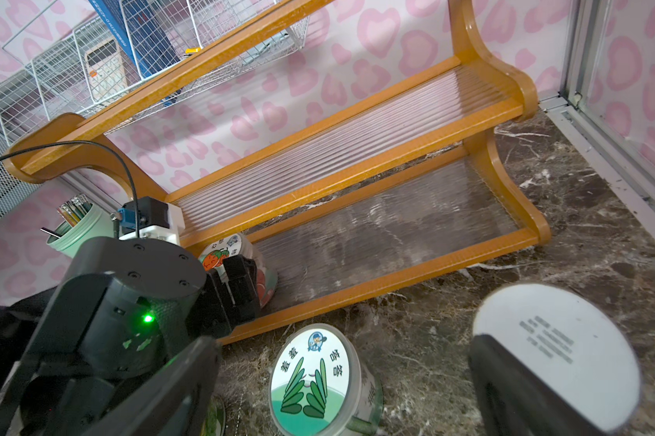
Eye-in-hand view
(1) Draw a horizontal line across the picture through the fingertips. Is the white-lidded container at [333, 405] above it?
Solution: No.
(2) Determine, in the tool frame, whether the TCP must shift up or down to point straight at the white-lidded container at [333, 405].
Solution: It's down in the gripper's frame.
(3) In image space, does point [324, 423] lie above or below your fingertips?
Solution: Point [324, 423] appears below the fingertips in the photo.
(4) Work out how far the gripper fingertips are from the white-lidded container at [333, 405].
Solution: Estimated at 15cm.
